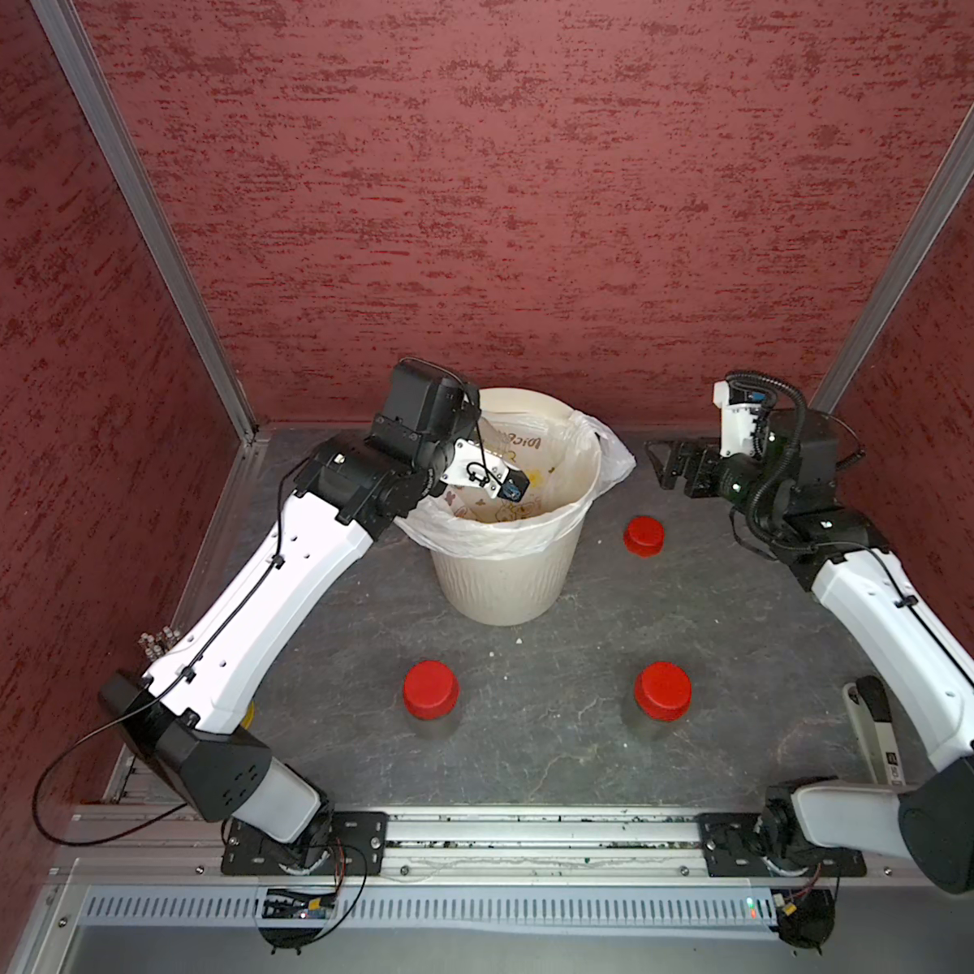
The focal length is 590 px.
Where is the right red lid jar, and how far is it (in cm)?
(665, 689), 77.0 cm
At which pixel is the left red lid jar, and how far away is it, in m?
(432, 690), 0.760 m
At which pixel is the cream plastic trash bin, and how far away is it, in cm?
(518, 590), 84.9 cm
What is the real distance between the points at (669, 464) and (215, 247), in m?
0.805
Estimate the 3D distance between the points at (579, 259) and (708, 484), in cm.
47.0
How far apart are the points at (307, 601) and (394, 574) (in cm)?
55.8
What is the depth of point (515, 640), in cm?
93.8
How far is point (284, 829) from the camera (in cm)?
61.3
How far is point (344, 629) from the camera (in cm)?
94.9
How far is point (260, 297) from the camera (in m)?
1.040
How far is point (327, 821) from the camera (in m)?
0.670
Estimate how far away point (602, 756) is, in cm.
83.0
